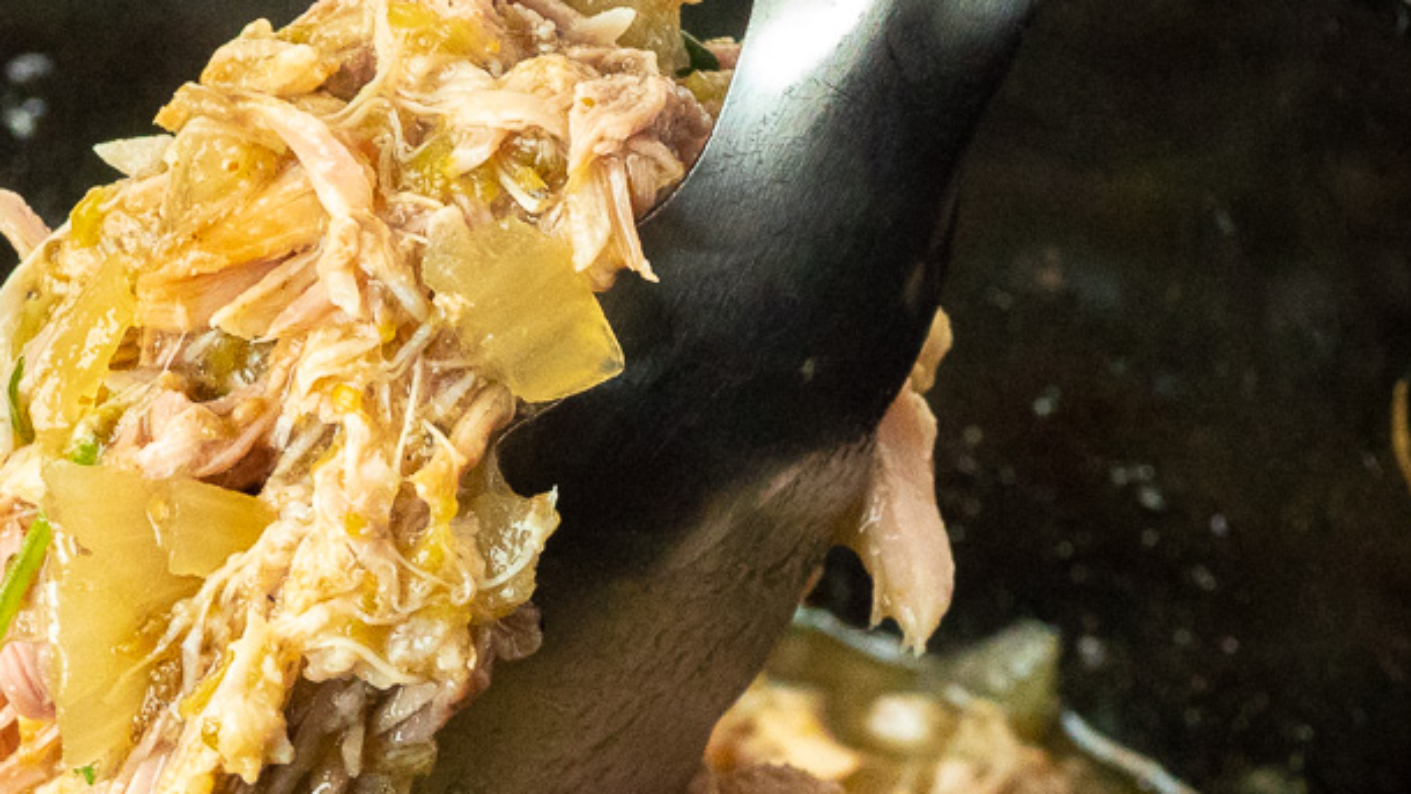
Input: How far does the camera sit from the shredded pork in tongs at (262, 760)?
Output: It's 41.8 centimeters away.
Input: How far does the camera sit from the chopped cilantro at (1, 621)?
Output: It's 44.3 centimeters away.
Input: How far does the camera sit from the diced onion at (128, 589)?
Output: It's 42.4 centimeters away.
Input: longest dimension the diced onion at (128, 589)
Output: I'd say 2.6 centimeters.
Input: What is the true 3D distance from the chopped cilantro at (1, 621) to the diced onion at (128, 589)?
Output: They're about 2.3 centimeters apart.
